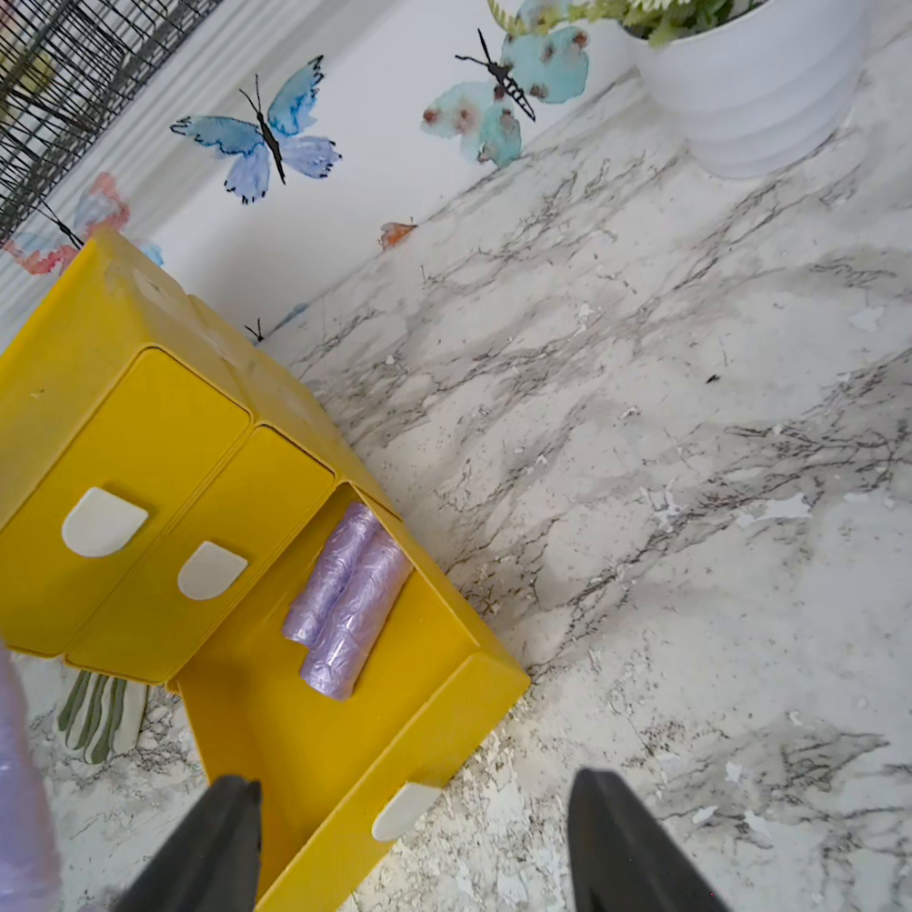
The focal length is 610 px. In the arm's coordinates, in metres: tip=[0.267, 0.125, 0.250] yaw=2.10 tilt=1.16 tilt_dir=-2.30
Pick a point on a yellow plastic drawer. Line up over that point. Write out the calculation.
Yellow plastic drawer: at (147, 630)
Spot straight below the gripper: (733, 880)
Gap right in the image ≈ -0.282 m
Gap up in the image ≈ 0.122 m
Image right, in the arm's axes = (cos(yaw), sin(yaw)) = (cos(2.10), sin(2.10)) = (-0.505, 0.863)
Image up, in the arm's axes = (-sin(yaw), cos(yaw)) = (-0.863, -0.505)
Move = gap right × image right + gap up × image up = -0.282 × (-0.505, 0.863) + 0.122 × (-0.863, -0.505) = (0.037, -0.305) m
Target = tip + move = (0.267, 0.125) + (0.037, -0.305) = (0.304, -0.180) m
Distance to move = √(0.037² + (-0.305)²) = 0.307 m
Already lined up (within 0.02 m)? 0.307 ≥ 0.02, so no
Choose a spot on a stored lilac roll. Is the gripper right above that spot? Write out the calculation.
Stored lilac roll: at (347, 637)
Spot straight below the gripper: (733, 880)
Gap right in the image ≈ -0.188 m
Gap up in the image ≈ 0.124 m
Image right, in the arm's axes = (cos(yaw), sin(yaw)) = (cos(2.10), sin(2.10)) = (-0.505, 0.863)
Image up, in the arm's axes = (-sin(yaw), cos(yaw)) = (-0.863, -0.505)
Move = gap right × image right + gap up × image up = -0.188 × (-0.505, 0.863) + 0.124 × (-0.863, -0.505) = (-0.012, -0.225) m
Target = tip + move = (0.267, 0.125) + (-0.012, -0.225) = (0.255, -0.100) m
Distance to move = √((-0.012)² + (-0.225)²) = 0.225 m
Lined up (within 0.02 m)? 0.225 ≥ 0.02, so no
